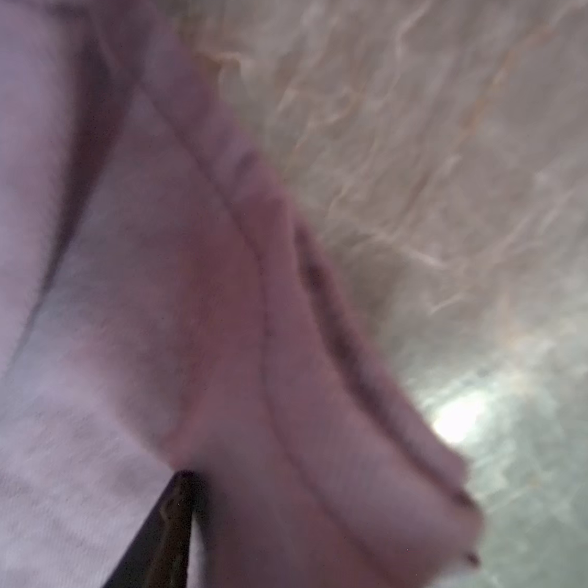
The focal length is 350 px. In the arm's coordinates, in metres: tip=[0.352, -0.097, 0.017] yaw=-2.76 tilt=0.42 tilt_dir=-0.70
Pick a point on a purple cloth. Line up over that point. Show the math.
Purple cloth: pixel (53, 312)
Spot straight below the gripper: (248, 490)
Gap right in the picture ≈ -0.051 m
Gap up in the picture ≈ 0.044 m
Picture right, in the arm's axes = (cos(yaw), sin(yaw)) = (cos(-2.76), sin(-2.76)) = (-0.928, -0.372)
Picture up, in the arm's axes = (-sin(yaw), cos(yaw)) = (0.372, -0.928)
Move = gap right × picture right + gap up × picture up = -0.051 × (-0.928, -0.372) + 0.044 × (0.372, -0.928) = (0.064, -0.022) m
Target = tip + move = (0.352, -0.097) + (0.064, -0.022) = (0.416, -0.119) m
Length of the move = √(0.064² + (-0.022)²) = 0.068 m
Already lined up (within 0.02 m)? 0.068 ≥ 0.02, so no
